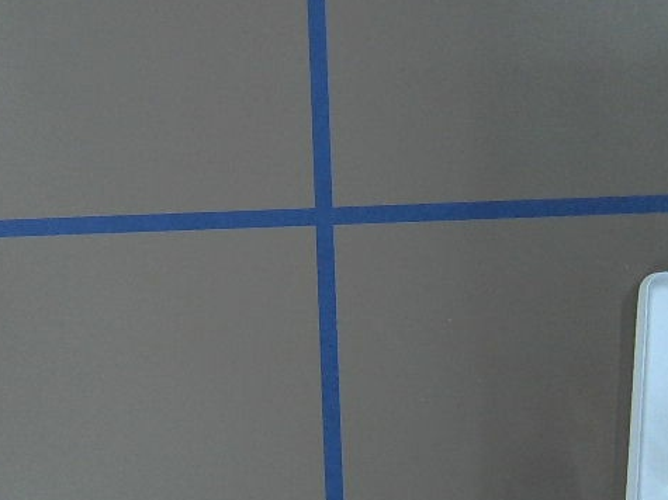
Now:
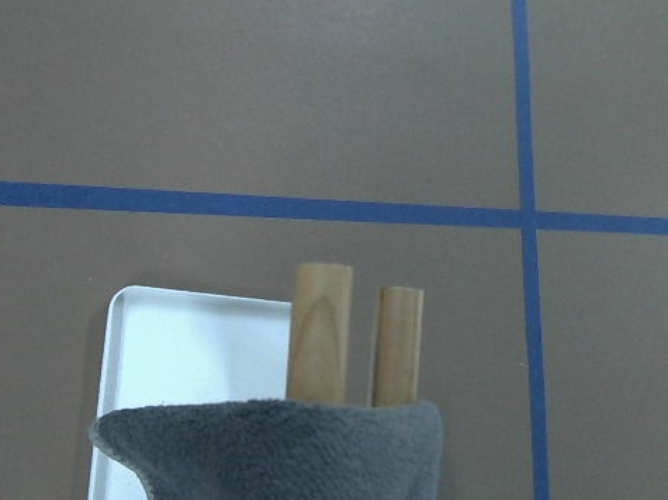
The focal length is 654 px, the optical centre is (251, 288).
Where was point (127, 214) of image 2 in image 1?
[650, 215]
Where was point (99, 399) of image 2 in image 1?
[634, 356]
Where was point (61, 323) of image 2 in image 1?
[604, 301]
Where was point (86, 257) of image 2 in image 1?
[621, 251]
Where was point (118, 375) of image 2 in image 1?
[649, 339]
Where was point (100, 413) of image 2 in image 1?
[637, 367]
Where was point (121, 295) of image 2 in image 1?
[650, 279]
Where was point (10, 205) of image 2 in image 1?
[565, 216]
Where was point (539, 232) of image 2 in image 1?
out of view
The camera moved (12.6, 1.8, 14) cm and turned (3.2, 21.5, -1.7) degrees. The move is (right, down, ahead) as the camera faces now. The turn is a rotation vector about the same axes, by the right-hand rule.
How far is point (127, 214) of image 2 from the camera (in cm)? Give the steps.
In image 1: (650, 215)
Lens distortion: small
With the camera's turn undone = (650, 215) rotated by (-3.2, -21.5, 1.7) degrees = (365, 266)
Disparity in x = 365 - 127 = 238 px
Pixels from centre = 365 - 251 = 114 px
Depth = (focal length * move right - pixels from centre * move ahead) / disparity = (654 * 12.6 - 114 * 14) / 238 = (8240.4 - 1596) / 238 = 6644.4 / 238 = 27.9 cm
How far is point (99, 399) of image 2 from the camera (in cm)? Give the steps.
In image 1: (634, 356)
Lens distortion: small
With the camera's turn undone = (634, 356) rotated by (-3.2, -21.5, 1.7) degrees = (352, 389)
Disparity in x = 352 - 99 = 253 px
Pixels from centre = 352 - 251 = 101 px
Depth = (focal length * move right - pixels from centre * move ahead) / disparity = (654 * 12.6 - 101 * 14) / 253 = (8240.4 - 1414) / 253 = 6826.4 / 253 = 27.0 cm
